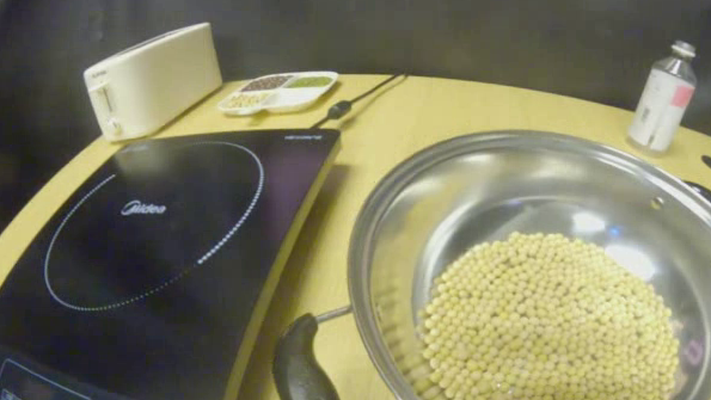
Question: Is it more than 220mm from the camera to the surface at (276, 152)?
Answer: Yes.

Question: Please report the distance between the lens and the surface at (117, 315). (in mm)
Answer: ~195mm.

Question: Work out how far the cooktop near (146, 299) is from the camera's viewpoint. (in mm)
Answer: ~205mm.

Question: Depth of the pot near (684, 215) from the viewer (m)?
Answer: ~0.212m.

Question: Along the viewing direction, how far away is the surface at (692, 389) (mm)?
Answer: ~136mm.

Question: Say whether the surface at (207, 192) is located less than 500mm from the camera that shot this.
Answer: Yes.

